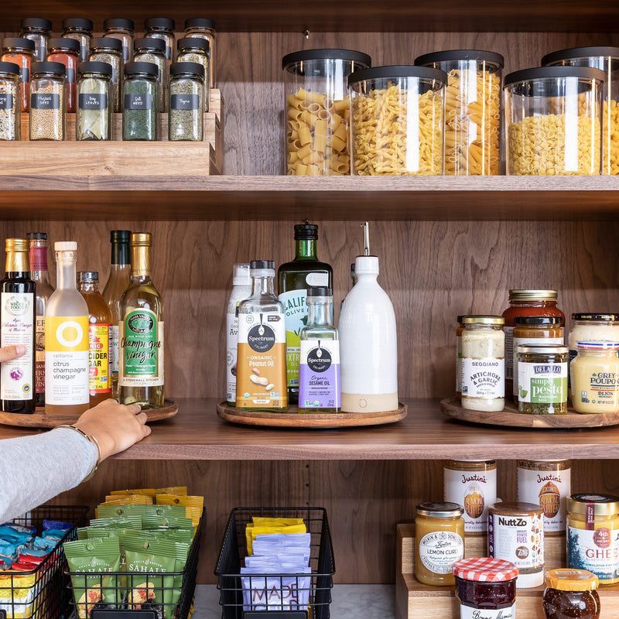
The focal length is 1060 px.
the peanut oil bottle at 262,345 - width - 7 centimeters.
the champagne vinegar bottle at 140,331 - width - 7 centimeters.
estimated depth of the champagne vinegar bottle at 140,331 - 158 centimeters.
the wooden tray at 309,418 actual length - 27 centimeters.
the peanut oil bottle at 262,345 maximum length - 22 centimeters.
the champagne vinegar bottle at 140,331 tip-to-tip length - 26 centimeters.
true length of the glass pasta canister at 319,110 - 19 centimeters.
